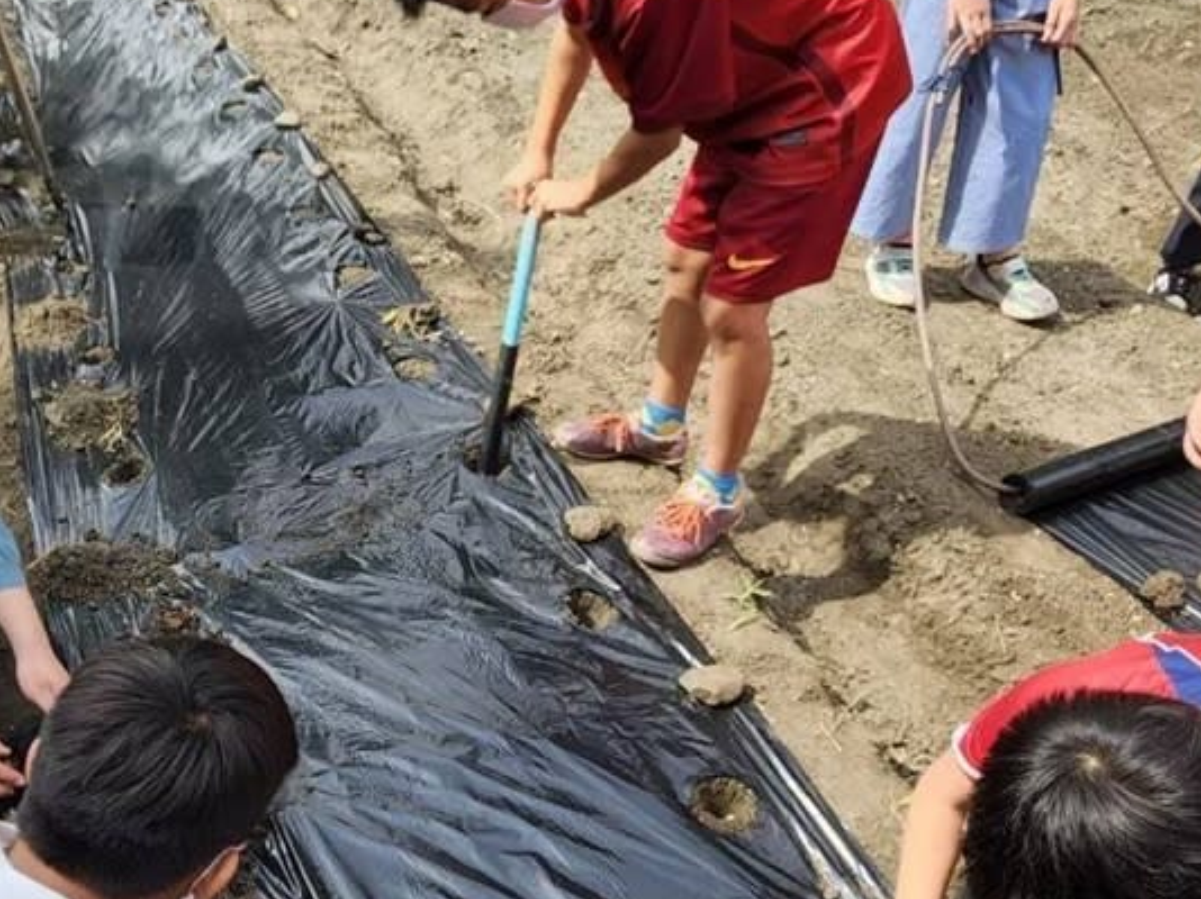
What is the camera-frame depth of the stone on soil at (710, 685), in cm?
248.0
